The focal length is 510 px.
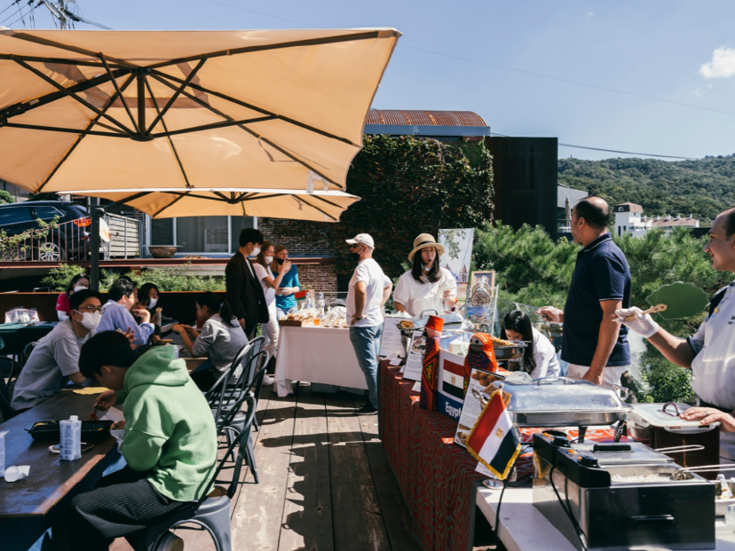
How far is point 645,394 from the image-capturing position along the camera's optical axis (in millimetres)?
5191

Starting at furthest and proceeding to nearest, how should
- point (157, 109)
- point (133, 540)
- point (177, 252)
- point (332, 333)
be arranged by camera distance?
1. point (177, 252)
2. point (332, 333)
3. point (157, 109)
4. point (133, 540)

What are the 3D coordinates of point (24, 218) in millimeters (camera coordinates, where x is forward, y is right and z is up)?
(11412, -7733, 1280)

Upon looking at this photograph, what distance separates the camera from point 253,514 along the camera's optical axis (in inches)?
123

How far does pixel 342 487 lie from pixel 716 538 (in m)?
2.60

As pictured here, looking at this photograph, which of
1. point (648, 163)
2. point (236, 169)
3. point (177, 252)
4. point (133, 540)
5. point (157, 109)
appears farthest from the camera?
point (648, 163)

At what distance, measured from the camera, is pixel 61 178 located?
13.1 ft

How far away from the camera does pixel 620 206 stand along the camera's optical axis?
29620mm

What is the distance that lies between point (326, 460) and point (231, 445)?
1710 mm

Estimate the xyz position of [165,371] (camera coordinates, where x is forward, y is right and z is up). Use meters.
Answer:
(2.07, -0.82, -0.39)

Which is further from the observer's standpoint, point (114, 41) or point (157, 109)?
point (157, 109)

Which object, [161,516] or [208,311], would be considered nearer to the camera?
[161,516]

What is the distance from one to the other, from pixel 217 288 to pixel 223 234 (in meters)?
3.37

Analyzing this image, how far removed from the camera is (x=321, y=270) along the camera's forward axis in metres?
11.5

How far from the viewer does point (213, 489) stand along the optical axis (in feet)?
7.68

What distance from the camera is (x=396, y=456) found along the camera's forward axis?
11.0 ft

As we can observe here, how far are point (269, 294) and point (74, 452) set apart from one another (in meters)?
3.62

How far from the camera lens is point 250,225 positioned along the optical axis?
38.1ft

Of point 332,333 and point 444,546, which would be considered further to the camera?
point 332,333

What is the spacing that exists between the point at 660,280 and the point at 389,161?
7167 mm

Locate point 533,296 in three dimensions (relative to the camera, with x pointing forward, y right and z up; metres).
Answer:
(6.16, 1.98, -0.25)

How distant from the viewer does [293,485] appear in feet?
11.6

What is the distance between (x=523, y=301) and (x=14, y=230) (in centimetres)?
1102
